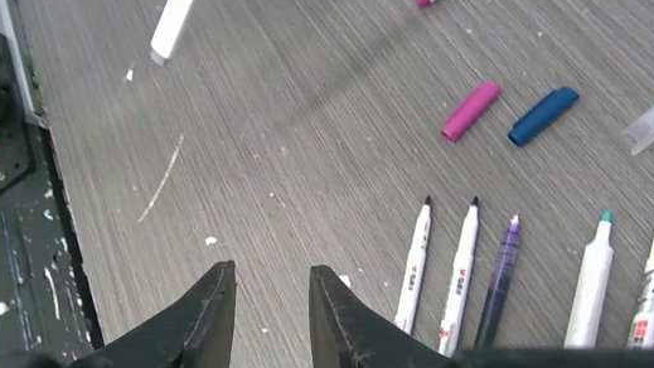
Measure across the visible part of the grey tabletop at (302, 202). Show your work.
Physical span ≈ 39.7 cm
Endpoints: (84, 258), (635, 117)
Span in the image = √((635 - 84)² + (258 - 117)²) = 569 px
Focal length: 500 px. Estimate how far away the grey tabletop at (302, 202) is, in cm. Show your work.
Distance = focal length × physical span / span in the image = 500 × 39.7 / 569 = 34.9 cm
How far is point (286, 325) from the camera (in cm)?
32.5
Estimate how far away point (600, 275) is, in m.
0.25
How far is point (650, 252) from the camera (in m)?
0.25
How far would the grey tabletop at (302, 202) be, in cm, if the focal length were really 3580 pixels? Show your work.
Distance = focal length × physical span / span in the image = 3580 × 39.7 / 569 = 249.8 cm
